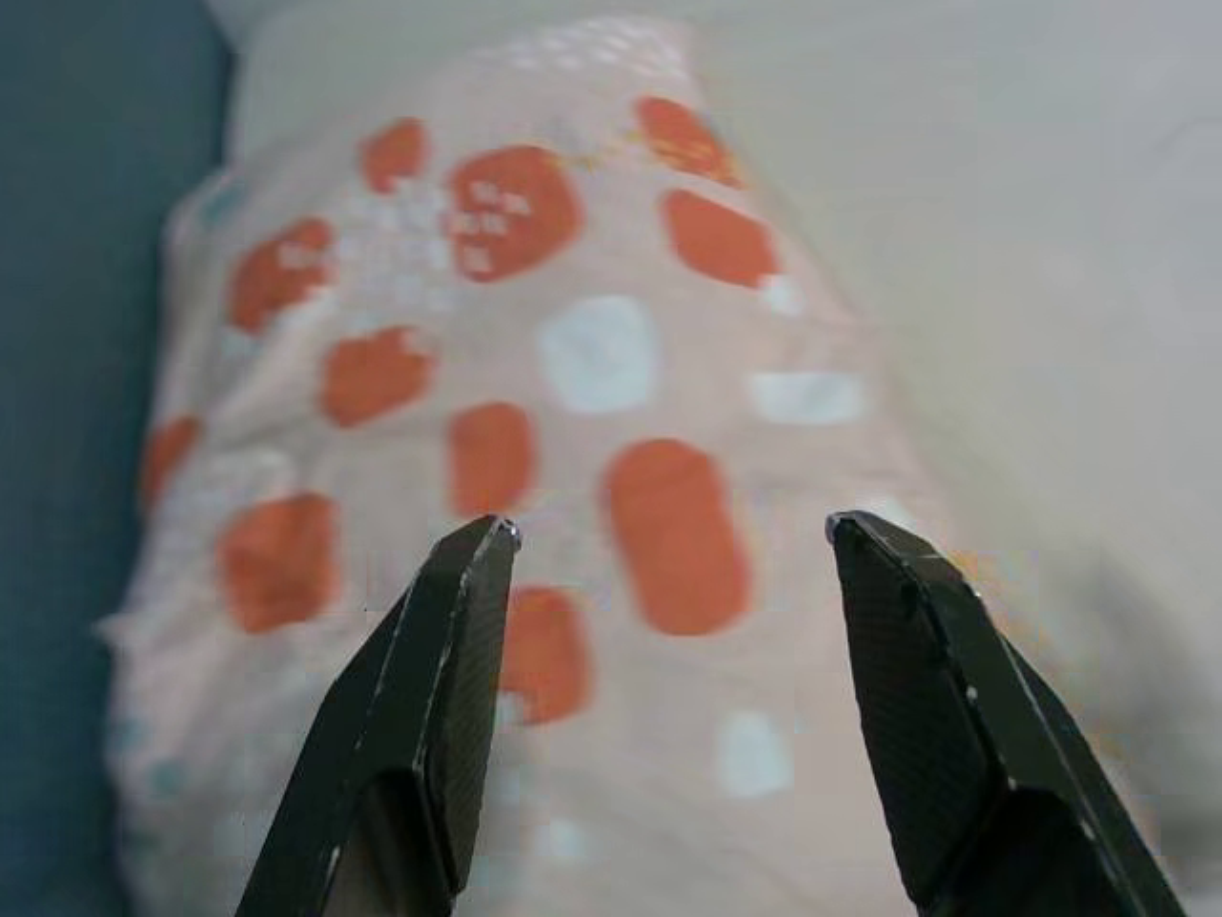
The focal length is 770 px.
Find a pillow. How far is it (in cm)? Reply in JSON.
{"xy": [552, 421], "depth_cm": 29.2}
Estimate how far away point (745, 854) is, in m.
0.224
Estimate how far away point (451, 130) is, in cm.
40.5
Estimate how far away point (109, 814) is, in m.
0.321
